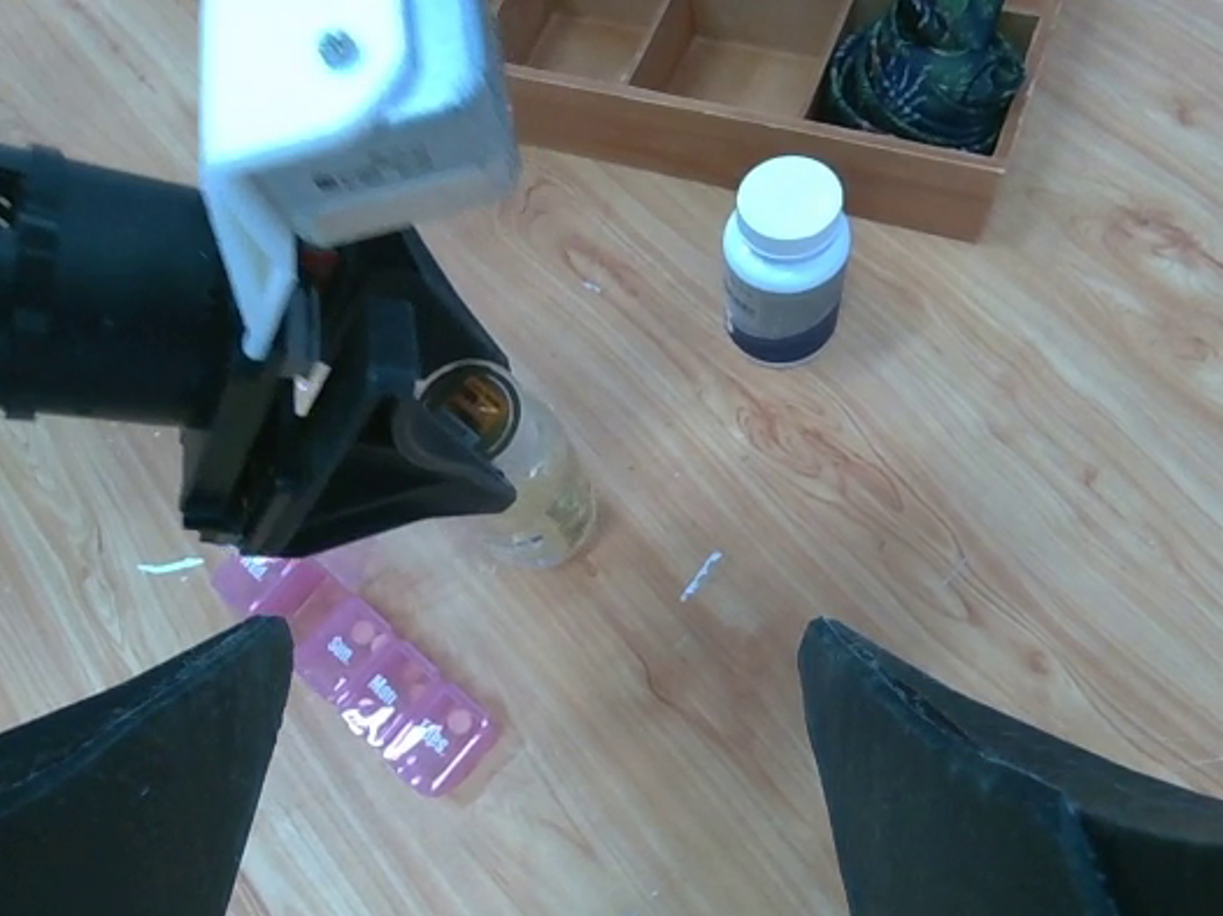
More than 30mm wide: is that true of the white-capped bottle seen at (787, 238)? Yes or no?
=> Yes.
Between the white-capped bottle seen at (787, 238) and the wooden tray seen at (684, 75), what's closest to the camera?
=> Of the white-capped bottle seen at (787, 238) and the wooden tray seen at (684, 75), the camera is closer to the white-capped bottle.
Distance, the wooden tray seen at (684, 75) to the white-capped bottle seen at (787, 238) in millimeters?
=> The straight-line distance between the wooden tray seen at (684, 75) and the white-capped bottle seen at (787, 238) is 189mm.
